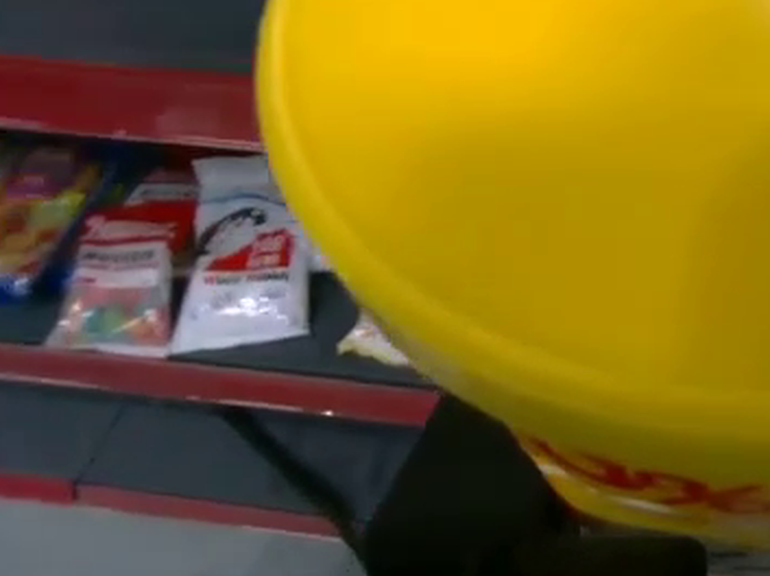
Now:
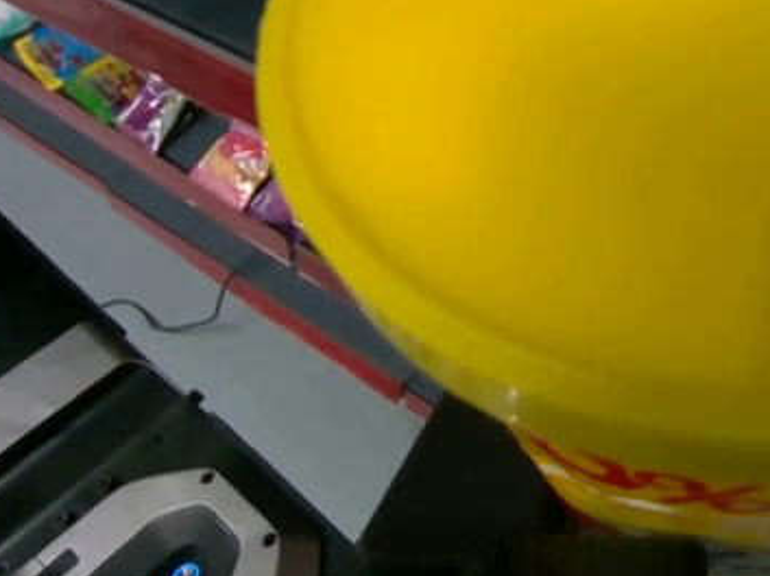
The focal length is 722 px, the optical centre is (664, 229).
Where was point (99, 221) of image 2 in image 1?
out of view
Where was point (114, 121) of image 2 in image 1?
out of view
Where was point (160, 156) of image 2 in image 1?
out of view
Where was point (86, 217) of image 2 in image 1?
out of view
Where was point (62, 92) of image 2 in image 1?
out of view
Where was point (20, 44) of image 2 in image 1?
out of view
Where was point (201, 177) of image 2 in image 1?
out of view
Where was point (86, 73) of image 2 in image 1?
out of view
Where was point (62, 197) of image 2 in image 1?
out of view
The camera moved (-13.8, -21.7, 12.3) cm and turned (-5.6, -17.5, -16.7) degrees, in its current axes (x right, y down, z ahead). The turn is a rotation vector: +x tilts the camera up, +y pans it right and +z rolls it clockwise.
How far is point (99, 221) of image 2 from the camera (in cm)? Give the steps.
Match in image 1: out of view, so can't triangulate
Depth ≈ 154.2 cm
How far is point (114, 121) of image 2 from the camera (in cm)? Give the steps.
Match in image 1: out of view, so can't triangulate
Depth ≈ 98.9 cm
